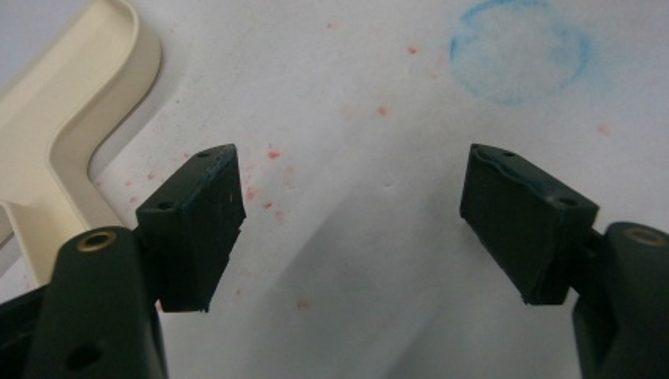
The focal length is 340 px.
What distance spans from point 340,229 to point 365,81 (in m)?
0.061

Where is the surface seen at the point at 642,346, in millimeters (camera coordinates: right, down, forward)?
(45, 23, 50)

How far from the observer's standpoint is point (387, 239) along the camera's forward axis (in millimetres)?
113

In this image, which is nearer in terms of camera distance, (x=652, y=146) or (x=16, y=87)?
(x=652, y=146)

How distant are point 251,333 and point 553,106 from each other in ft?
0.414

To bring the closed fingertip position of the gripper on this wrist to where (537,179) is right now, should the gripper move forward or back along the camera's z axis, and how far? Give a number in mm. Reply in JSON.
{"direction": "back", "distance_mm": 32}

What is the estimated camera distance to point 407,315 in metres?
0.104

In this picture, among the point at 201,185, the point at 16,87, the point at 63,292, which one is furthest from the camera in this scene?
the point at 16,87

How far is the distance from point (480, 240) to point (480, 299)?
0.056ft

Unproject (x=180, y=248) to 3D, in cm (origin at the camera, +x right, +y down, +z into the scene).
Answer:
(-3.3, 1.3, 7.4)

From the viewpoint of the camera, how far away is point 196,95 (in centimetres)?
16.1

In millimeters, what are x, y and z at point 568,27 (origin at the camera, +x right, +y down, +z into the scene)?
(84, -58, 121)

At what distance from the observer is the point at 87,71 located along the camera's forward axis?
0.189 metres

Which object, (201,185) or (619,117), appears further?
(619,117)

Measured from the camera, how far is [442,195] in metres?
0.113

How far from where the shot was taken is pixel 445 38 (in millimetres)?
134

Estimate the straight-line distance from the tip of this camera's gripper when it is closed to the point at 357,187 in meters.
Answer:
0.016

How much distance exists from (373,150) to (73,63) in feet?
0.616

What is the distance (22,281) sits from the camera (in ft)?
0.493

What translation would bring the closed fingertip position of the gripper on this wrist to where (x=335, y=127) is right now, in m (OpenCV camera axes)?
(-0.004, -0.020, 0.026)

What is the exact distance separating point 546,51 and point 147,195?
16.6 centimetres

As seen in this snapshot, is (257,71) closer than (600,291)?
No

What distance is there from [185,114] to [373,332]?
125mm

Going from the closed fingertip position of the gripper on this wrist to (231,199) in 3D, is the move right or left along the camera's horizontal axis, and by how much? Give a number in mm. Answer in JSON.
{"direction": "left", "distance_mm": 35}

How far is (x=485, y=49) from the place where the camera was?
127mm

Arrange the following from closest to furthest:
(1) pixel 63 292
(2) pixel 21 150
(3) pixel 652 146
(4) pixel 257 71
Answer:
(1) pixel 63 292
(3) pixel 652 146
(4) pixel 257 71
(2) pixel 21 150

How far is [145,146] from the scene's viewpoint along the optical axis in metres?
0.158
